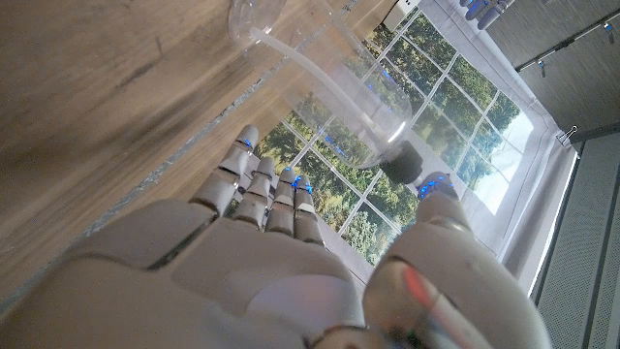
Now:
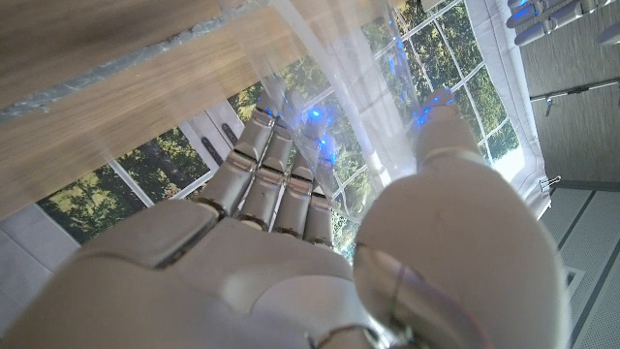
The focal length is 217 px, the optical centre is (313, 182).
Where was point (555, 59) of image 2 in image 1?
[530, 26]
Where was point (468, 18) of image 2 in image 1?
[431, 24]
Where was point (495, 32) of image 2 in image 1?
[459, 26]
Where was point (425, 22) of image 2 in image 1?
[395, 39]
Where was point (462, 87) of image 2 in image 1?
[445, 79]
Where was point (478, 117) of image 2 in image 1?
[470, 99]
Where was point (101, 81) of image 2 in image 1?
[184, 153]
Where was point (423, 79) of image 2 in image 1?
[408, 84]
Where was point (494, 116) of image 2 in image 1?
[485, 93]
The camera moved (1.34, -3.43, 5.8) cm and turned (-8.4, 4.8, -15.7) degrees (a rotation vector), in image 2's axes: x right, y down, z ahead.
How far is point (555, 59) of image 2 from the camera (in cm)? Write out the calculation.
In image 1: (530, 26)
Lens distortion: small, but non-square pixels can throw off triangulation
Depth: about 134.1 cm
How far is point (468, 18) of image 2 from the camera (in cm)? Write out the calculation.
In image 1: (431, 24)
Lens distortion: small, but non-square pixels can throw off triangulation
Depth: about 67.0 cm
